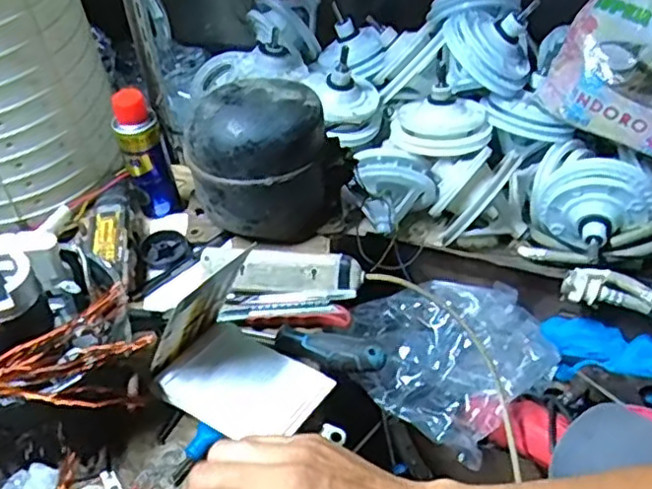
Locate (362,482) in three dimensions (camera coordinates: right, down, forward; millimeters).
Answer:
(20, 127, 349)

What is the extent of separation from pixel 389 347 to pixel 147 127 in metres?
0.383

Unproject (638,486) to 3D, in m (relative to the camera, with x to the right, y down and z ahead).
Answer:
(0.171, 0.132, 0.357)

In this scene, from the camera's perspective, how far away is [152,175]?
2.589 ft

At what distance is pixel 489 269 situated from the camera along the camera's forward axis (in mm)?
907

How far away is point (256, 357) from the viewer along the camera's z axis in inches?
25.53

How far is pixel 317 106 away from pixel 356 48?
430 millimetres

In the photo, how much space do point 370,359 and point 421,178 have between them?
1.303 ft

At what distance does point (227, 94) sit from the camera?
2.307 ft

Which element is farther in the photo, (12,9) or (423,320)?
(423,320)

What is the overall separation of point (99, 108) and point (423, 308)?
0.479 metres

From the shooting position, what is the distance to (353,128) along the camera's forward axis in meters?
0.968

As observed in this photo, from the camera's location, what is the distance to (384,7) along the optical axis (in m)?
1.275

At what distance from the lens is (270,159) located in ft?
2.206

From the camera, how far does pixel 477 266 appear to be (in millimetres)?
921

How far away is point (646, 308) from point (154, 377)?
0.595 m

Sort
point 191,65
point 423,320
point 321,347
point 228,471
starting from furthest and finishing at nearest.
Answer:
point 191,65 → point 423,320 → point 321,347 → point 228,471

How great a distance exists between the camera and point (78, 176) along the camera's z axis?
823 mm

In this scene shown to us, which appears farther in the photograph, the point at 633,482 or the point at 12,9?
the point at 12,9

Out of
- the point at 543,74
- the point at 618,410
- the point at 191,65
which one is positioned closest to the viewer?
the point at 618,410

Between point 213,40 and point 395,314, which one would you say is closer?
point 395,314

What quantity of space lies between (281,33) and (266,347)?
2.120 feet

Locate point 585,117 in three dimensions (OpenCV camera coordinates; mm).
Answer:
(344, -168, 864)
